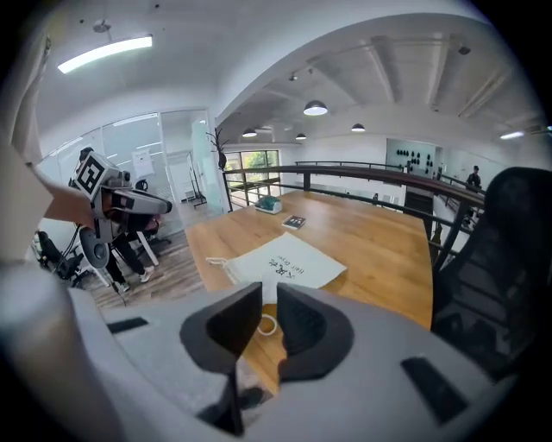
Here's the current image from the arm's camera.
Can you tell how far the spot at <375, 142> is from the camera, in m? Tell me briefly. -> Estimated at 4.22 m.
How far away does the spot at <308, 148> sit from the point where this was shot, in m? Tell me briefly. -> Approximately 6.63 m.
From where this photo was taken, how far away is the spot at <287, 176>, in m? Tell me briefly. -> 7.67 m or so.
Measure the spot at <308, 148> to the spot at <315, 179>, straight line. (in m) Tell me briefly. -> Best guess: 1.77 m.
How far from the camera would you say the spot at <371, 150> is, in m? Tell me briefly. -> Somewhere near 4.49 m.
Can you tell me which is farther away, the spot at <194, 197> or the spot at <315, 179>? Tell me briefly. -> That's the spot at <315, 179>.
From the camera, how far is the spot at <312, 138>, in m? Tell me briefly. -> Around 6.17 m.
